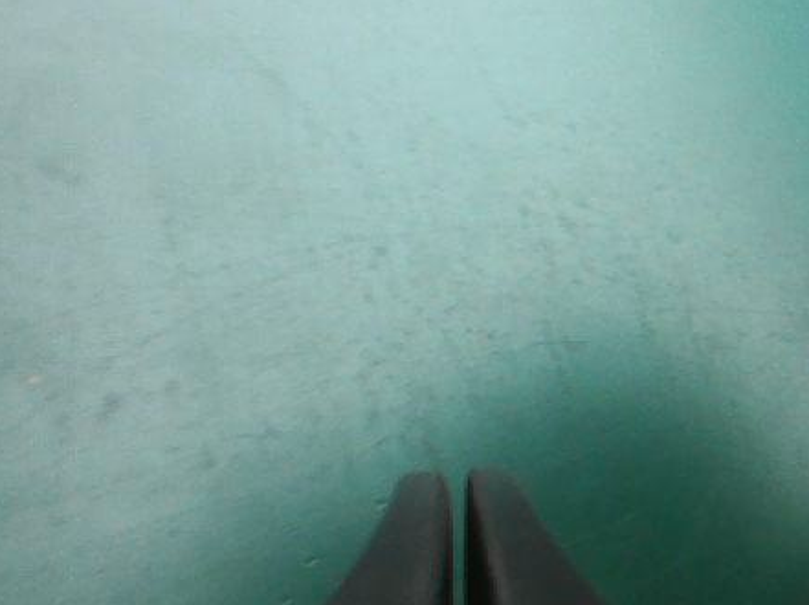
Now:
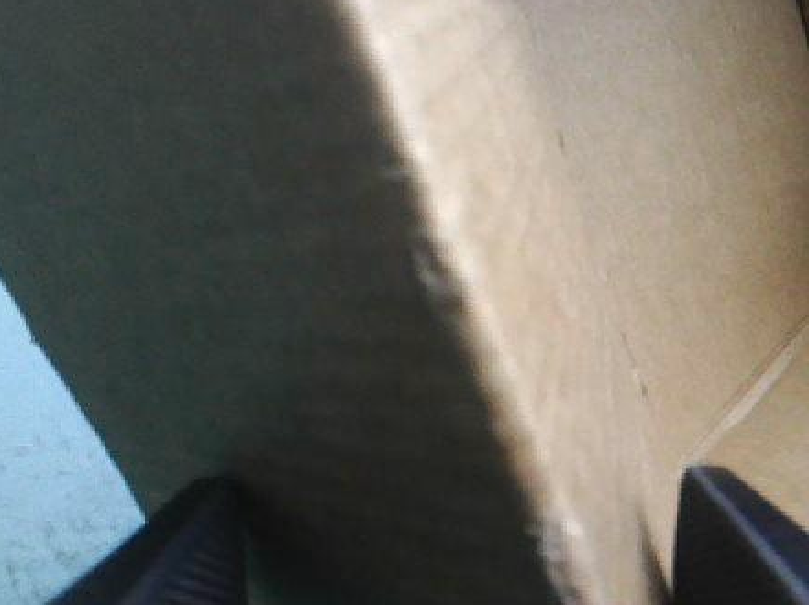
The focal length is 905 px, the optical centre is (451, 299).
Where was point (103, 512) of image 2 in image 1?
[605, 204]
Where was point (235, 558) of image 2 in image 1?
on the gripper
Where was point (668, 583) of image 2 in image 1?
on the gripper
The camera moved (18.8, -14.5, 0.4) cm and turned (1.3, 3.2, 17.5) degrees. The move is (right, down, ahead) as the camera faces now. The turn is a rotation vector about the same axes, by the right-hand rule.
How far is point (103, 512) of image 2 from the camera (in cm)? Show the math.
In image 1: (605, 204)
Lens distortion: small
Corrected for the turn = (605, 204) rotated by (-1.3, -3.2, -17.5) degrees = (522, 191)
Disparity in x = 522 - 103 = 419 px
Pixels from centre = 522 - 451 = 71 px
Depth = (focal length × move right - pixels from centre × move ahead) / disparity = (905 × 18.8 - 71 × 0.4) / 419 = (17014 - 28.4) / 419 = 16985.6 / 419 = 40.5 cm
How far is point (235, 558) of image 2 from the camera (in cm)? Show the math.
In image 1: it moves with the camera, so can't triangulate
Depth ≈ 11.2 cm
